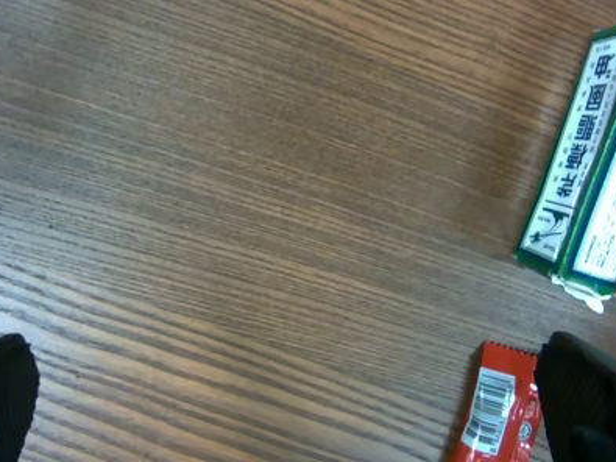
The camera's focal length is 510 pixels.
If the gripper's shell got scuffed by the red sachet @ x=504, y=414, which side, right or left in the camera's view, would the scuff most likely be on?
Options: right | left

right

Suppose the robot wants the red sachet @ x=504, y=414 to leave its view as fast as possible. Should it rotate the camera left or right?
Options: right | left

left

